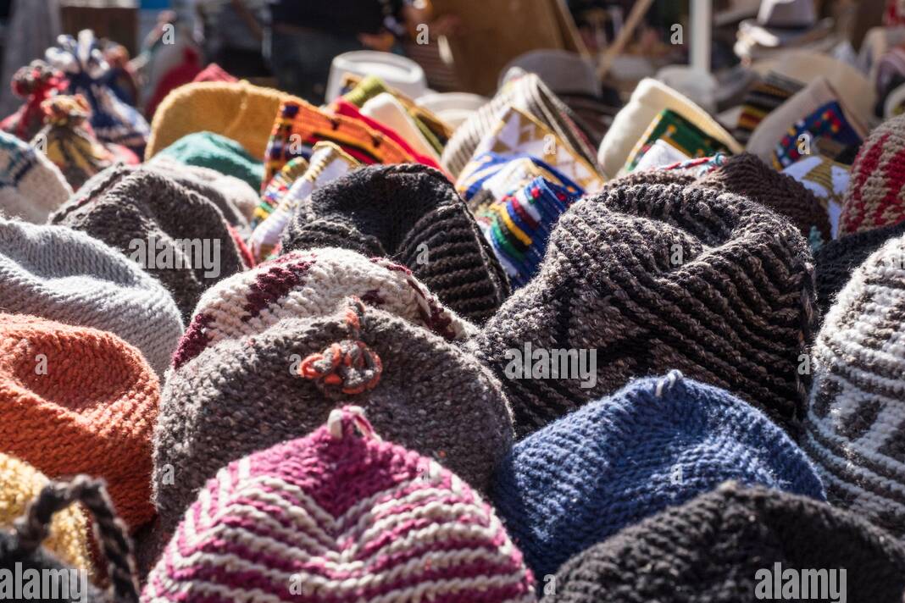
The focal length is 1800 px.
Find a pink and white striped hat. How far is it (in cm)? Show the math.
Location: (323, 555)
Edges: (141, 598), (495, 516)
Apparent span = √((495 − 141)² + (598 − 516)²) = 363 px
Actual span ≈ 19.5 cm
Depth = focal length × actual span ÷ apparent span = 1800 × 19.5 ÷ 363 = 96.7 cm
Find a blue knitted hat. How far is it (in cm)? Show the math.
Location: (638, 464)
Edges: (496, 504), (783, 431)
Apparent span = √((783 − 496)² + (504 − 431)²) = 296 px
Actual span ≈ 18.3 cm
Depth = focal length × actual span ÷ apparent span = 1800 × 18.3 ÷ 296 = 111.3 cm
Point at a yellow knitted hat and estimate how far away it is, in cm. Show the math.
Location: (219, 114)
Edges: (153, 120), (304, 102)
Apparent span = √((304 − 153)² + (120 − 102)²) = 152 px
Actual span ≈ 20.5 cm
Depth = focal length × actual span ÷ apparent span = 1800 × 20.5 ÷ 152 = 242.8 cm
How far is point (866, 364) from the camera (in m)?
1.17
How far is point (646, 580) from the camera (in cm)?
96.6
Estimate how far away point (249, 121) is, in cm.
243.2
